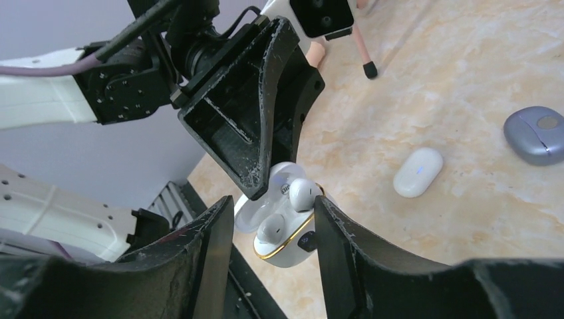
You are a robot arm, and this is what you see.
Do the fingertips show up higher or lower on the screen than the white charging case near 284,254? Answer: Higher.
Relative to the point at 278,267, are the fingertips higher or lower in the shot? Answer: Higher.
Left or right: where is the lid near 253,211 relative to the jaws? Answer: Left.
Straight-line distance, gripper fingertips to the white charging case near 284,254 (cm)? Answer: ~3.4 cm.
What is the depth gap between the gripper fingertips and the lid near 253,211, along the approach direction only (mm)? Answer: ~6 mm.
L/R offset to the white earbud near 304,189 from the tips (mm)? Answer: 16 mm to the right.
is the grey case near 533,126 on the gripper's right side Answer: Yes.
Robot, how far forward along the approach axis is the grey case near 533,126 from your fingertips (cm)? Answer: ~12.4 cm.
